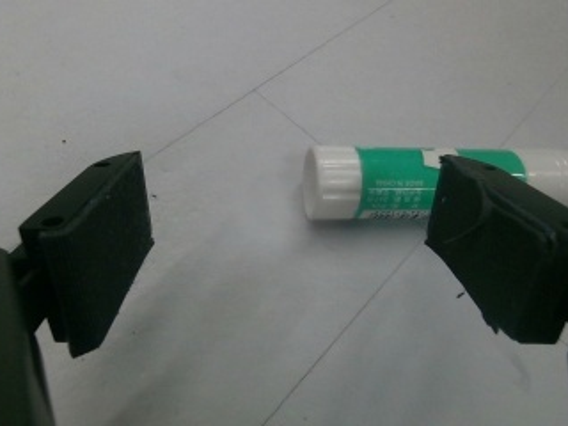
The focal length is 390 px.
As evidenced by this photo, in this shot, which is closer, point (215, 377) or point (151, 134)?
point (215, 377)

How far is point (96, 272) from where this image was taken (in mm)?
75

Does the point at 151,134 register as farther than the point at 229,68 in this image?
No

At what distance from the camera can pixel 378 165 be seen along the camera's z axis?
0.415ft

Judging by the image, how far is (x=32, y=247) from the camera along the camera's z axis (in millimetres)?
68

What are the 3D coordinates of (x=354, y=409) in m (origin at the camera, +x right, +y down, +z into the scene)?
(0.020, 0.057, 0.113)

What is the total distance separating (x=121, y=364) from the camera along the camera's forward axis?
0.356 ft

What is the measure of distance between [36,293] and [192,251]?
0.061 metres

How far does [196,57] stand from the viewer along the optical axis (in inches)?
6.73

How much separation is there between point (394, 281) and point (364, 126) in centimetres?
6.8

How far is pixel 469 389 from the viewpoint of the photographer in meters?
0.120

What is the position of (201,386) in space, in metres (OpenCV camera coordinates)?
(-0.024, 0.049, 0.109)

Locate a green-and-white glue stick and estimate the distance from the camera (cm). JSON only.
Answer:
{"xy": [386, 183], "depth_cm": 12.6}

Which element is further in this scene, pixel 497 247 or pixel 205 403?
pixel 205 403

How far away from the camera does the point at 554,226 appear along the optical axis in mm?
71

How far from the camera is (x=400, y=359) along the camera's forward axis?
122 mm

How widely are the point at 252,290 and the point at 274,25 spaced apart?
0.437 ft

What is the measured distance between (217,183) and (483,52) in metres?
0.157
